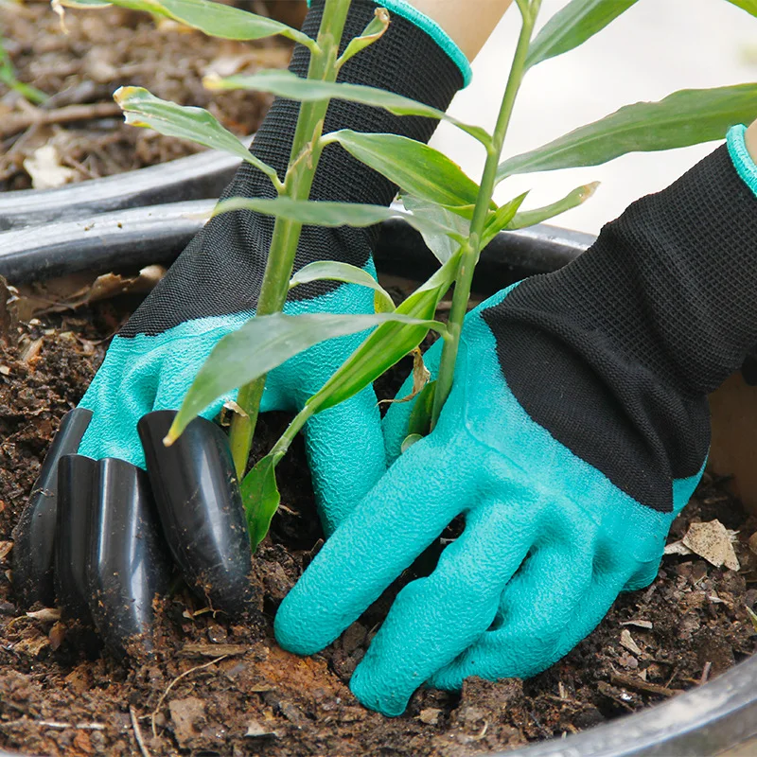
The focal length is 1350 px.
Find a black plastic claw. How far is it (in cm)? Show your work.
Position in the image: (202, 509)
Endpoints: (167, 411), (236, 615)
Span in pixels = √((236 - 167)² + (615 - 411)²) = 215 px
Physical span ≈ 7.6 cm
Depth = focal length · physical span / span in pixels = 1350 · 7.6 / 215 = 47.7 cm
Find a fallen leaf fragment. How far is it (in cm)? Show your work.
Position in the image: (712, 543)
Endpoints: (689, 526), (740, 566)
Span in pixels = √((740 - 689)² + (566 - 526)²) = 65 px
Physical span ≈ 2.7 cm
Depth = focal length · physical span / span in pixels = 1350 · 2.7 / 65 = 56.1 cm
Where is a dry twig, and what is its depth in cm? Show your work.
Position in the image: (642, 685)
Endpoints: (610, 677), (681, 693)
Span in pixels = √((681 - 610)² + (693 - 677)²) = 73 px
Physical span ≈ 2.7 cm
Depth = focal length · physical span / span in pixels = 1350 · 2.7 / 73 = 49.9 cm
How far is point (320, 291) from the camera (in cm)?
54.7
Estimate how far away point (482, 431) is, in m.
0.498
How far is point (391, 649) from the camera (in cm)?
48.1
